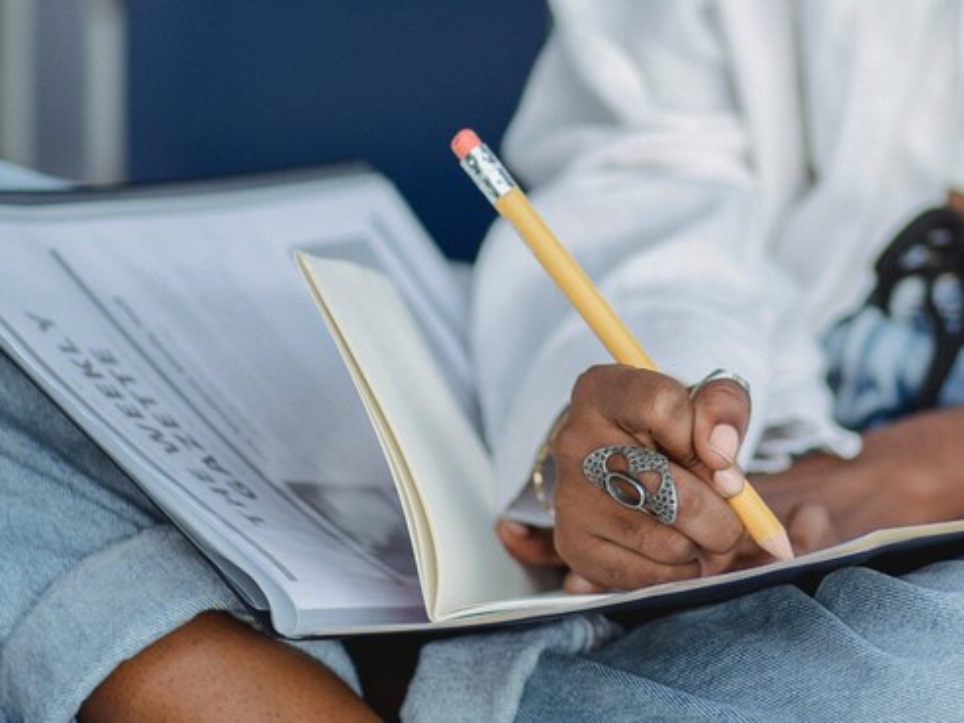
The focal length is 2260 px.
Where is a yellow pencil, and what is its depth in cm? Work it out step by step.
Pixel: (592, 306)
Edge pixels: (459, 134), (788, 557)
Size in pixels = sqrt((788 - 459)**2 + (557 - 134)**2) = 536 px
Real size ~ 17.1 cm
Distance from the camera = focal length * real size / size in pixels = 2260 * 17.1 / 536 = 72.1 cm
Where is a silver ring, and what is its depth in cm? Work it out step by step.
Pixel: (631, 481)
Edge pixels: (588, 453), (676, 506)
Size in pixels = sqrt((676 - 588)**2 + (506 - 453)**2) = 103 px
Real size ~ 3.3 cm
Distance from the camera = focal length * real size / size in pixels = 2260 * 3.3 / 103 = 72.4 cm
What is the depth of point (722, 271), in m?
0.945
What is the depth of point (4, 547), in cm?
73.3
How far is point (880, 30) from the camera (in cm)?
100.8
